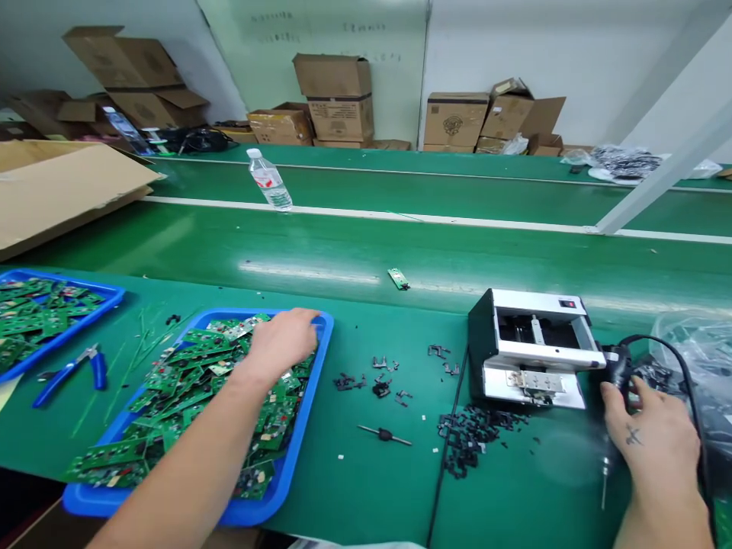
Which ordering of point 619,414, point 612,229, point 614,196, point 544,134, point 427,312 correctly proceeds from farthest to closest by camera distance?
point 544,134 → point 614,196 → point 612,229 → point 427,312 → point 619,414

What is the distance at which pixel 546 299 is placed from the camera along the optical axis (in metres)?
0.32

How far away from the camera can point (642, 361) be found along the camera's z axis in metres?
0.36

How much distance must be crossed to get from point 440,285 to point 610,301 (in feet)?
1.27

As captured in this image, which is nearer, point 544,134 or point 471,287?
point 471,287

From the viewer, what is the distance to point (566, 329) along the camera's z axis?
34.5 cm

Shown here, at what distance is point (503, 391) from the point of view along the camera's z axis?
0.30m

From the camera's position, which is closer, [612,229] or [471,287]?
[471,287]

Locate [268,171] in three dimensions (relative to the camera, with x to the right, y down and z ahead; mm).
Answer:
(-273, -385, 716)

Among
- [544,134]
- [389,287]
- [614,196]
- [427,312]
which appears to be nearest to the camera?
[427,312]

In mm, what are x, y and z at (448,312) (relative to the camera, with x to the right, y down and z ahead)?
(171, 105, 479)

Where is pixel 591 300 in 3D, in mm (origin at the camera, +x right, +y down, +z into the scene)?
(512, 80, 487)

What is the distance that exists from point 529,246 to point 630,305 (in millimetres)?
281

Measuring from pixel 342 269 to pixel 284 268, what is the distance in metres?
0.15

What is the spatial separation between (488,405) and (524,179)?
119.9 cm

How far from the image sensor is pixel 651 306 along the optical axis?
0.46 meters

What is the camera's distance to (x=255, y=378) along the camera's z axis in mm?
284

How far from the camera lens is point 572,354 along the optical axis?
26.3cm

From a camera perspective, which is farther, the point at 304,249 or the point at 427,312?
the point at 304,249

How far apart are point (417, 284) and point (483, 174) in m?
0.95

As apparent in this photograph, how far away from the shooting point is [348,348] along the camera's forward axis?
451mm

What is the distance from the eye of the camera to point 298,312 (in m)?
0.40

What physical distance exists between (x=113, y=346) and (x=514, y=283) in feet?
2.78
